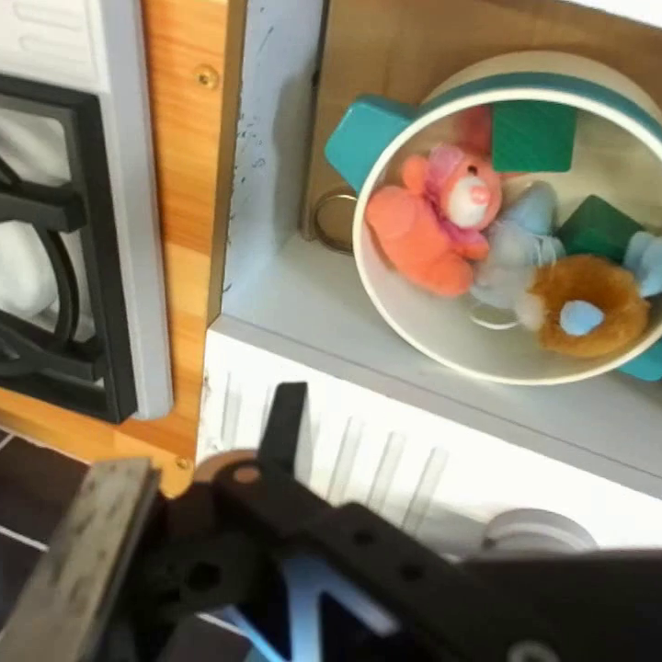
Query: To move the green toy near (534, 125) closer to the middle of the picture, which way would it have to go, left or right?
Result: left
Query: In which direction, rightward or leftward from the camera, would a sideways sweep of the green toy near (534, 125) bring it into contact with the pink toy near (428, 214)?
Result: leftward
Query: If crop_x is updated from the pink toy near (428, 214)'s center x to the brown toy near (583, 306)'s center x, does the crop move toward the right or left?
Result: right
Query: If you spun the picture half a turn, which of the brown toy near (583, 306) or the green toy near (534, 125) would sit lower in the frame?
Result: the green toy
